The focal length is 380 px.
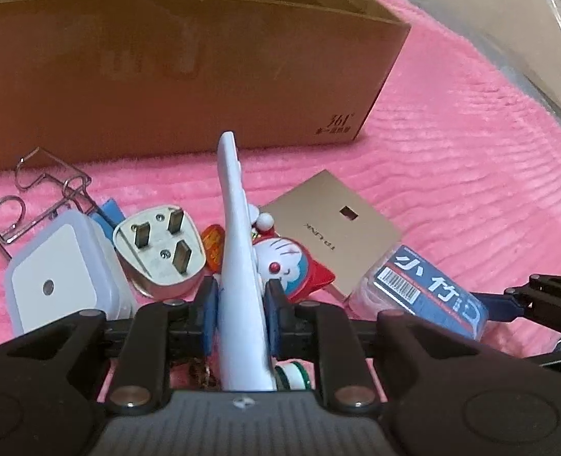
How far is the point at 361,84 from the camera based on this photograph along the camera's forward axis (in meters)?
0.296

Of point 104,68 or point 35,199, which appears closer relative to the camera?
point 104,68

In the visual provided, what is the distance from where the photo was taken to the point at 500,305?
0.746 feet

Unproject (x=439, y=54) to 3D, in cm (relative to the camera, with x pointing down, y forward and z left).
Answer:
(-35.1, 69.6, -34.2)

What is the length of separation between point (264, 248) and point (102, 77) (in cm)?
13.8

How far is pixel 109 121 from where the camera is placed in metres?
0.225

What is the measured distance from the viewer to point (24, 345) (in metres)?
0.072

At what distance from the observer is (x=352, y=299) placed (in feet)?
0.771

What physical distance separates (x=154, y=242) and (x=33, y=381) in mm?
151

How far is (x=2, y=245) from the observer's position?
186 mm

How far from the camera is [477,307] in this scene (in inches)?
8.84

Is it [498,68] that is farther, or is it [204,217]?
[498,68]

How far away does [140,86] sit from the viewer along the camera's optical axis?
214 mm

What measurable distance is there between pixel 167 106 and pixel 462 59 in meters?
0.766

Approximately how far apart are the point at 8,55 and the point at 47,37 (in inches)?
0.99

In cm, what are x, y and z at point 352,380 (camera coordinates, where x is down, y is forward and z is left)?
(3.0, 7.0, -1.4)

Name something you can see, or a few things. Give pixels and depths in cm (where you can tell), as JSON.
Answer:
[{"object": "open cardboard box", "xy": [161, 72], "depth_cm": 21.2}, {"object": "three-pin plug", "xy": [158, 250], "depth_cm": 20.3}, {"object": "white remote control", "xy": [240, 258], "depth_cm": 14.4}, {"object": "wire clip", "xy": [38, 218]}]

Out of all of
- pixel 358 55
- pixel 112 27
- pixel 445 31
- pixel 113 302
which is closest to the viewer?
pixel 113 302
